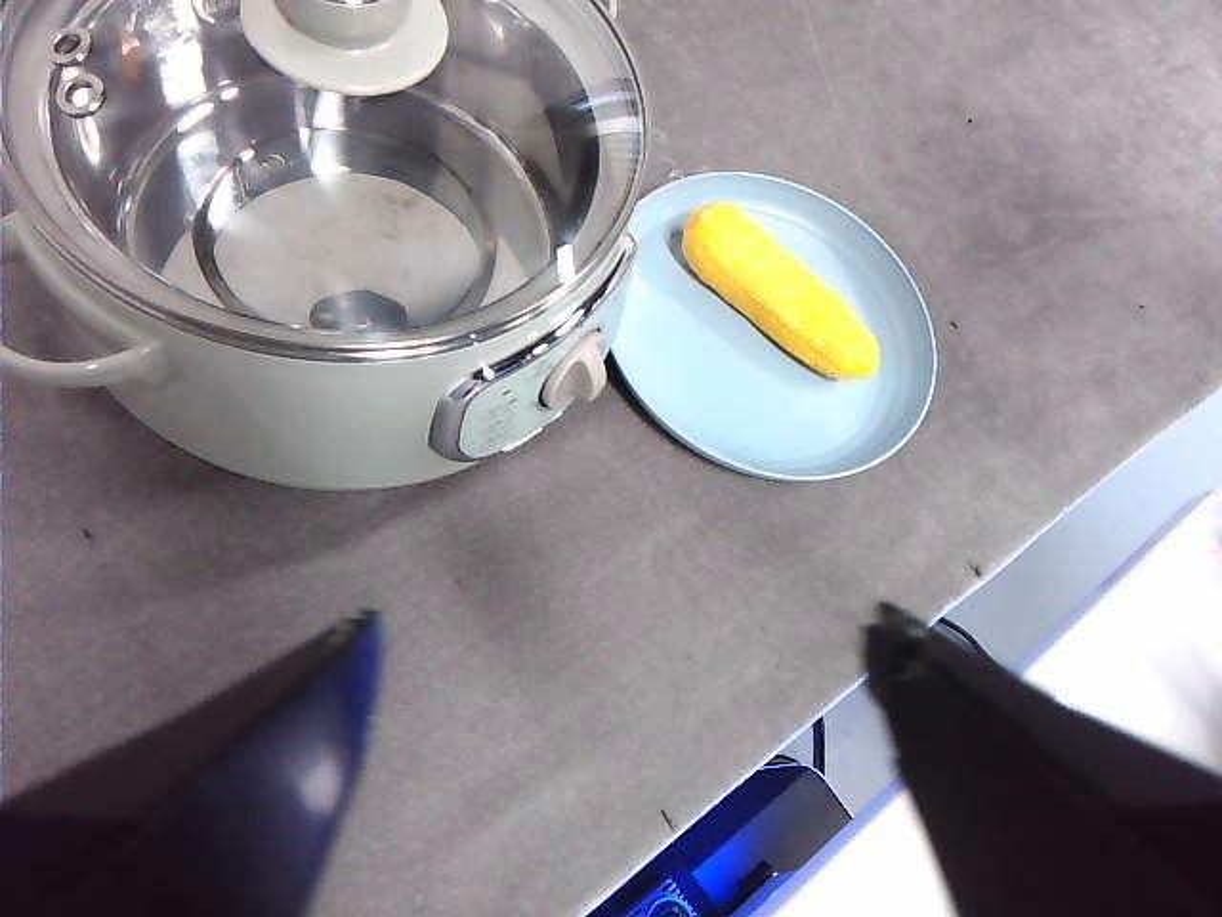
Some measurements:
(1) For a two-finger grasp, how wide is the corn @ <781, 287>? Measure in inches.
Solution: Maybe 1.8 in.
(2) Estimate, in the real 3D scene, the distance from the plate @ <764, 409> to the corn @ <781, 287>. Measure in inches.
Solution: About 2.7 in, straight-line.
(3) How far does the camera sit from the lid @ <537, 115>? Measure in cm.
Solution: 40.8 cm.
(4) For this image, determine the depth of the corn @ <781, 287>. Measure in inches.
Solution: Around 19.0 in.
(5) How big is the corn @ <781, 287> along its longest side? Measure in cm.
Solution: I make the corn @ <781, 287> about 13.9 cm.
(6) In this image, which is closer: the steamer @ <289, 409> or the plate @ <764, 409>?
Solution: The steamer is closer.
